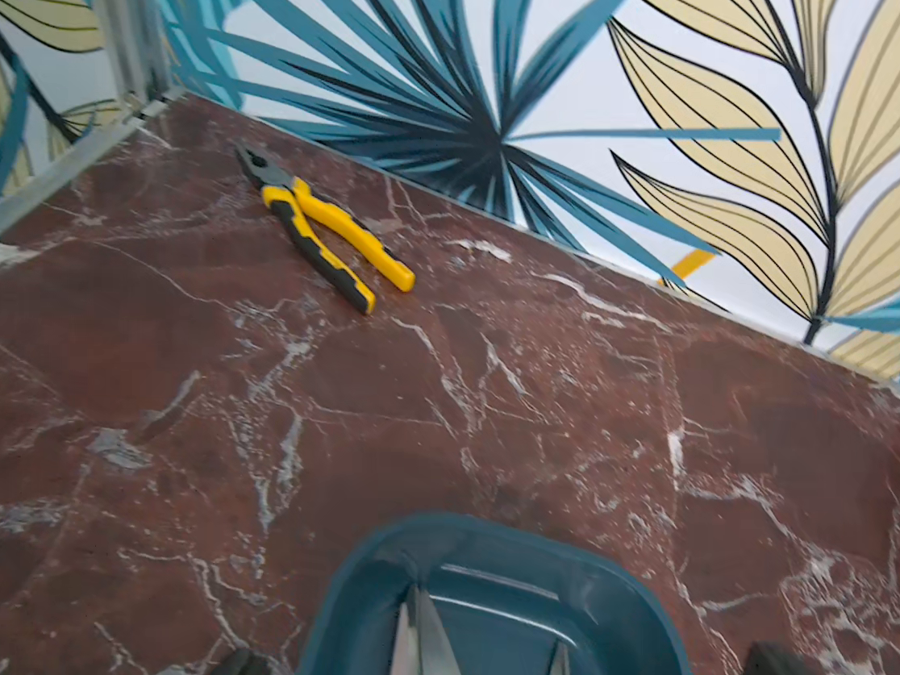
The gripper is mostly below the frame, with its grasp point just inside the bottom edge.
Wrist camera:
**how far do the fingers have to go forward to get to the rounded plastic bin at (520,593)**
14.1 cm.

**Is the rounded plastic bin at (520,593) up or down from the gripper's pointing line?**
Down.

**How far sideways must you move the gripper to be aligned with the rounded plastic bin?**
Right by 0.8 cm.

